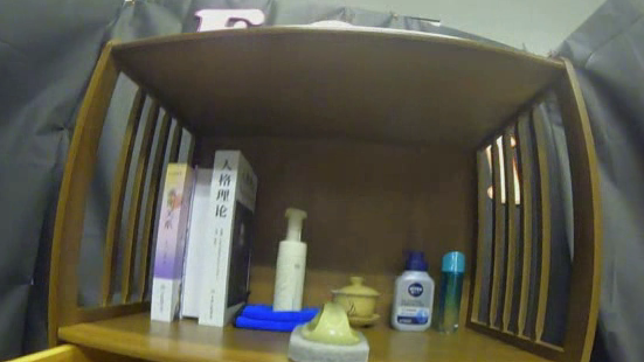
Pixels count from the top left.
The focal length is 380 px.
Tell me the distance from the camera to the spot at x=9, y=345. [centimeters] 61
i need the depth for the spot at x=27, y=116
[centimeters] 84
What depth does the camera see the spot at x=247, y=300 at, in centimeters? 60
